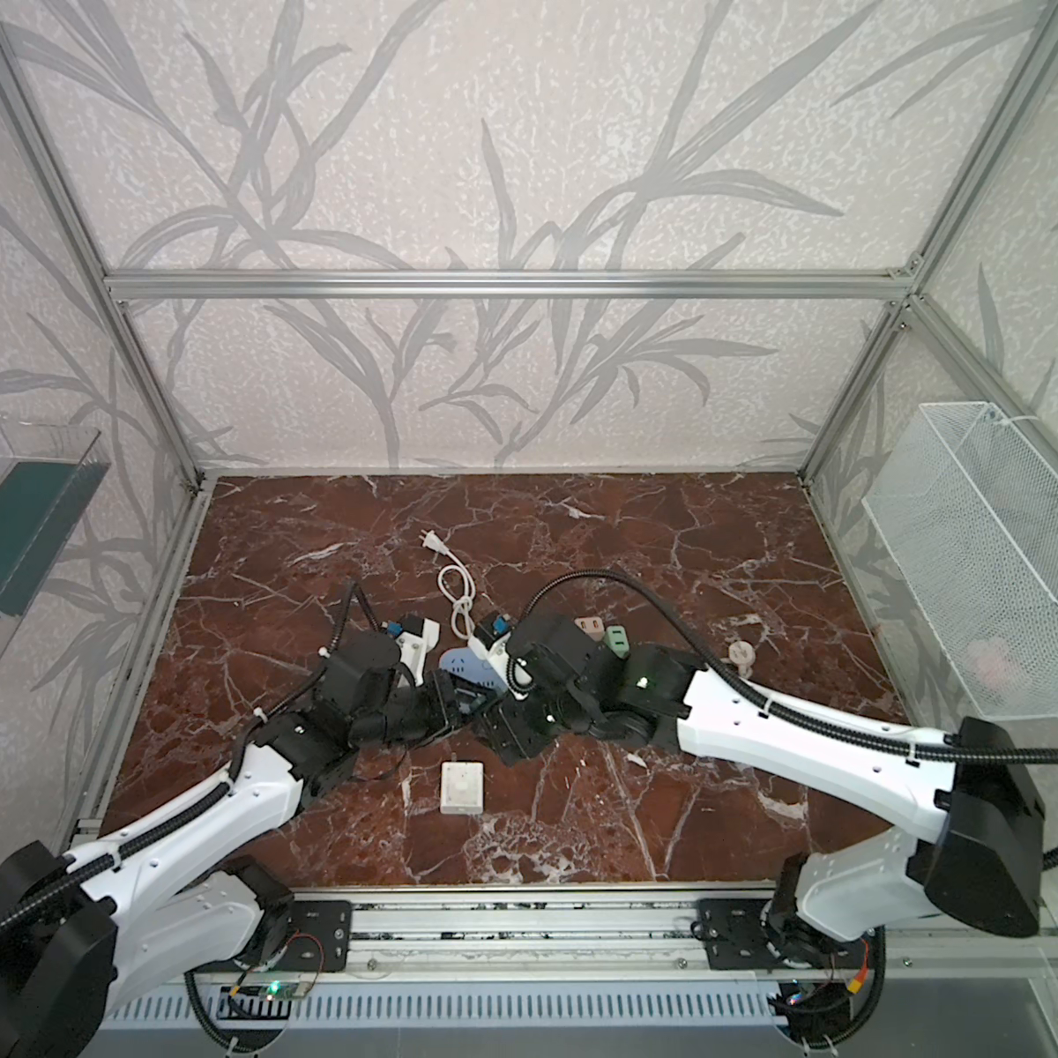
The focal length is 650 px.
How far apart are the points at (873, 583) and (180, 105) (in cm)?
124.9
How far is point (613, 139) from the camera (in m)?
0.840
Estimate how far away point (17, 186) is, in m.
0.813
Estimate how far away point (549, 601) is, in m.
1.062
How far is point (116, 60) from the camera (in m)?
0.766
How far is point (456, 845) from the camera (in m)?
0.824
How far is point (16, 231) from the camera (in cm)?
81.2
